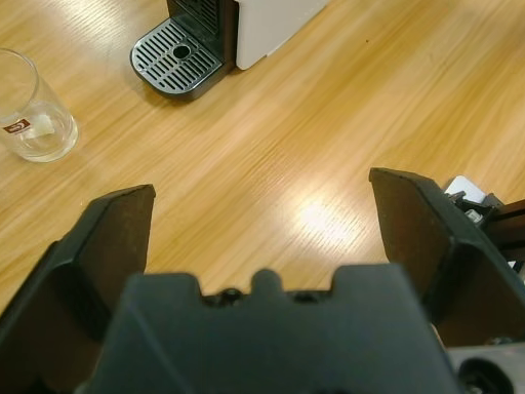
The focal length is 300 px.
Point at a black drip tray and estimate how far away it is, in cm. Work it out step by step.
Pixel: (167, 55)
Edges: (143, 36), (198, 84)
Span in pixels = sqrt((198 - 143)**2 + (84 - 36)**2) = 73 px
Real span ~ 8.2 cm
Distance from the camera = focal length * real span / span in pixels = 300 * 8.2 / 73 = 33.7 cm
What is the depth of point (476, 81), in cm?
41.4
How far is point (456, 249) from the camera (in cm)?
7.4
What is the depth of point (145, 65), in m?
0.326
